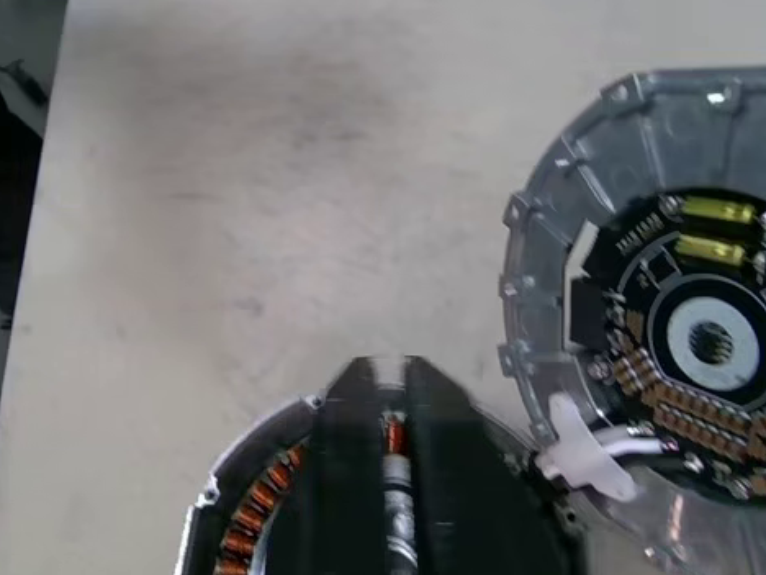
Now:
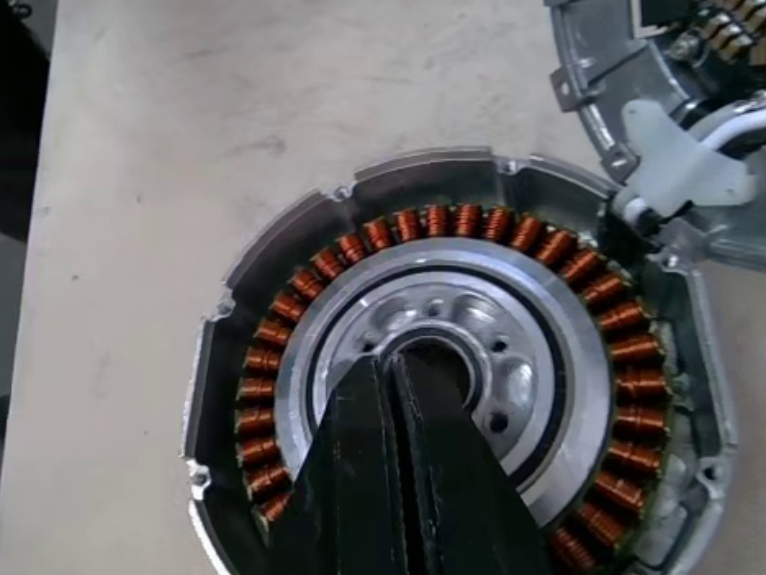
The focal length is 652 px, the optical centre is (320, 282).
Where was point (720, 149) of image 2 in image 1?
[616, 458]
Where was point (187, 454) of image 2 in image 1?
out of view
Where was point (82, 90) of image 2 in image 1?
[71, 208]
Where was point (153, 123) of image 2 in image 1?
[139, 259]
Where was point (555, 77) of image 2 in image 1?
[501, 349]
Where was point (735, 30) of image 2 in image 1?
[633, 374]
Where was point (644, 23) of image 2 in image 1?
[571, 338]
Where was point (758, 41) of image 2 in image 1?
[647, 390]
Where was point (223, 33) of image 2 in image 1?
[212, 180]
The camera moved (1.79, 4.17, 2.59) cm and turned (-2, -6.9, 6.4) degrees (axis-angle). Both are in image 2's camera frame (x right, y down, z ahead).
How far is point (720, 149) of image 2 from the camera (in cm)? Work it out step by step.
Match in image 1: (616, 458)
Lens distortion: small
With the camera's turn undone = (616, 458) rotated by (2, 6.9, -6.4) degrees = (732, 404)
Shift in y = 404 − 149 = 255 px
Pixels from centre = 404 − 282 = 122 px
Depth = (focal length × move down − pixels from centre × move ahead) ÷ shift = (652 × 4.17 − 122 × 2.59) ÷ 255 = (2718.84 − 315.98) ÷ 255 = 2402.86 ÷ 255 = 9.4 cm
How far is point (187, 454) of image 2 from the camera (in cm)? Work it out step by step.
Match in image 1: out of view, so can't triangulate
Depth ≈ 11.6 cm
